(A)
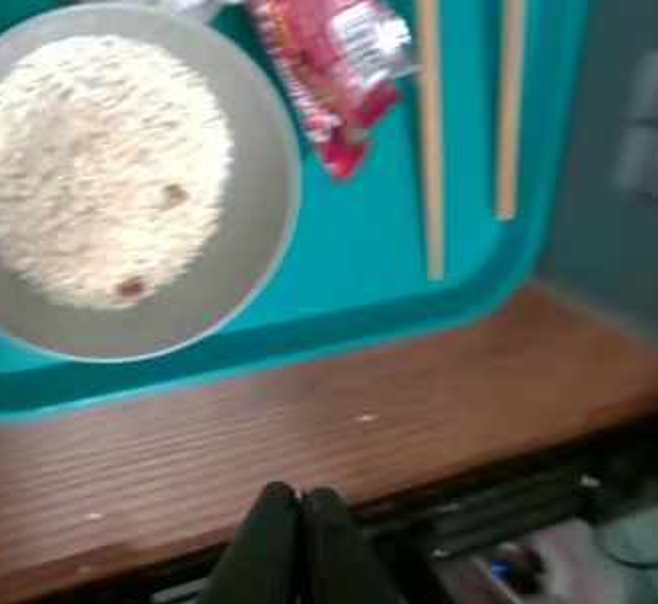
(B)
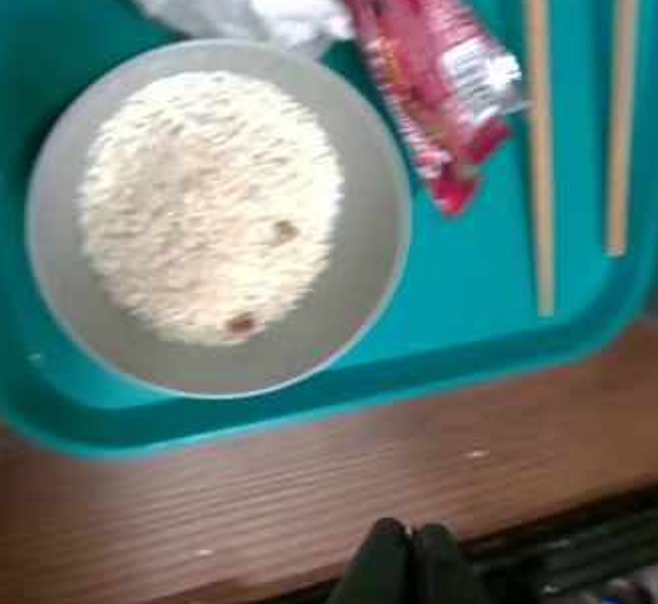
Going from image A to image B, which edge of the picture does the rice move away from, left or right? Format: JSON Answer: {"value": "left"}
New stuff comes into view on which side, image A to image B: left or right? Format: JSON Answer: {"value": "left"}
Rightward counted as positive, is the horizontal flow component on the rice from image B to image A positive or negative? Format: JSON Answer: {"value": "negative"}
